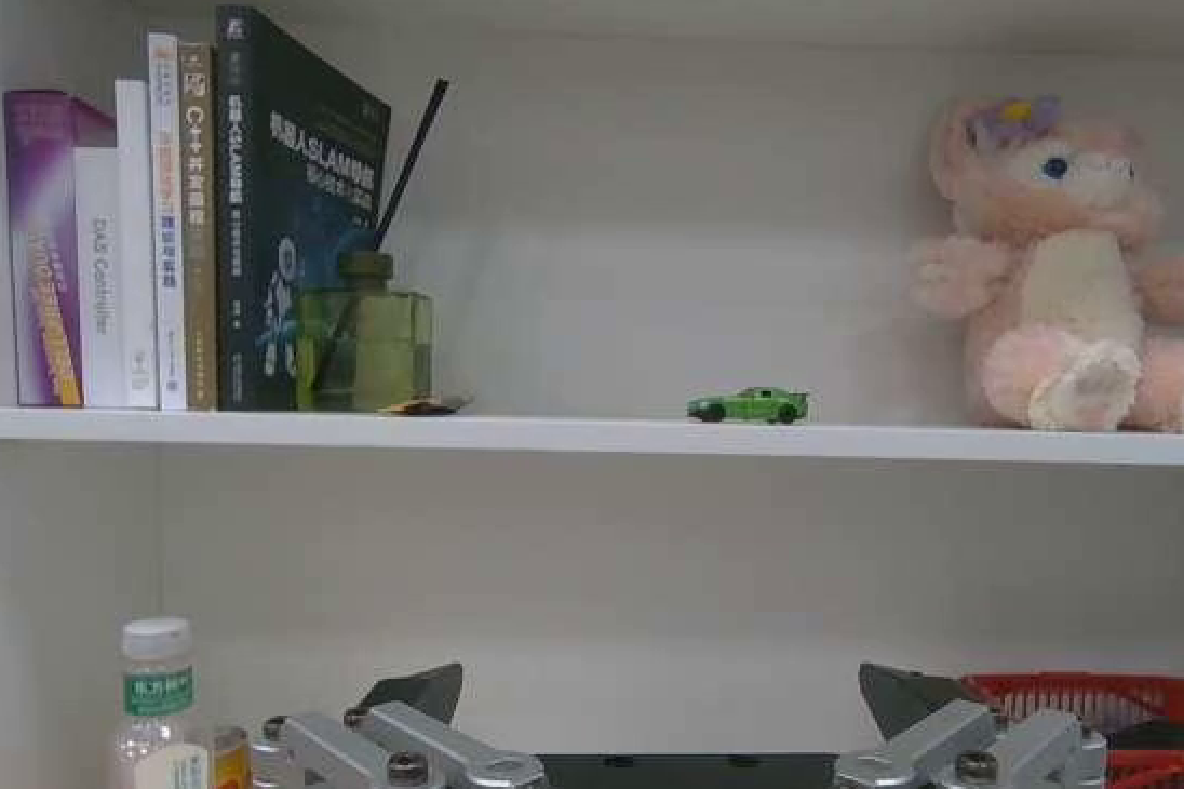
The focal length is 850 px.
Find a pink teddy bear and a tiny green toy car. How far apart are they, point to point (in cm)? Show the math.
Pink teddy bear: at (1055, 288), depth: about 63.6 cm
Tiny green toy car: at (757, 403), depth: about 57.4 cm
Offset in the image plane: about 25.3 cm
Depth offset = 63.6 - 57.4 = 6.2 cm
Distance = sqrt(offset in the image plane^2 + depth offset^2) = sqrt(25.3^2 + 6.2^2) = 26.0 cm
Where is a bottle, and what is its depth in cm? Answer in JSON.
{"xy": [163, 764], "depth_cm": 54.6}
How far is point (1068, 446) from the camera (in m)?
0.526
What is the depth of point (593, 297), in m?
0.744
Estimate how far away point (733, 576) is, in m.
0.771
